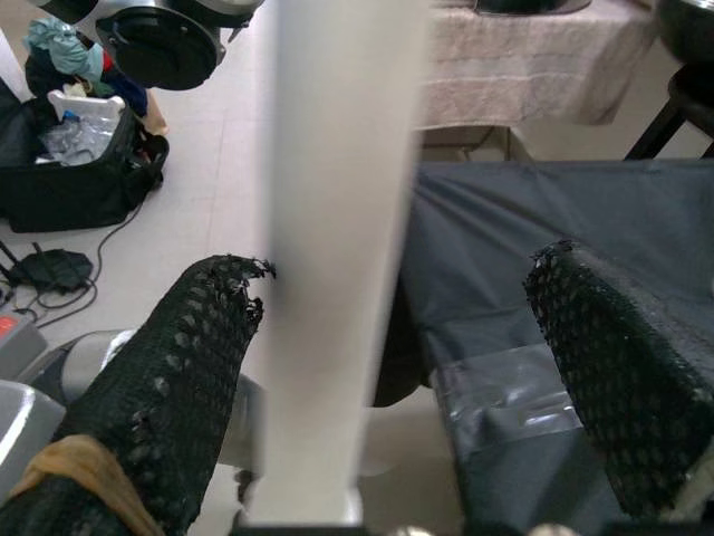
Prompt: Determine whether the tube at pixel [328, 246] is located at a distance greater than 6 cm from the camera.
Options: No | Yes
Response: Yes

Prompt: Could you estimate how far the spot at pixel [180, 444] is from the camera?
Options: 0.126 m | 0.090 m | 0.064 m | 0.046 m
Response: 0.064 m

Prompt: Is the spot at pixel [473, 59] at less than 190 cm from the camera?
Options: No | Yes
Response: Yes

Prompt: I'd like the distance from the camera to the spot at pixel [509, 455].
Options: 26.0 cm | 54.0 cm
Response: 26.0 cm

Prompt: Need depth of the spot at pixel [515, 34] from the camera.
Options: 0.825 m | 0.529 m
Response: 0.825 m

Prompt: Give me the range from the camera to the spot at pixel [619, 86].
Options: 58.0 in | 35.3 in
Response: 35.3 in

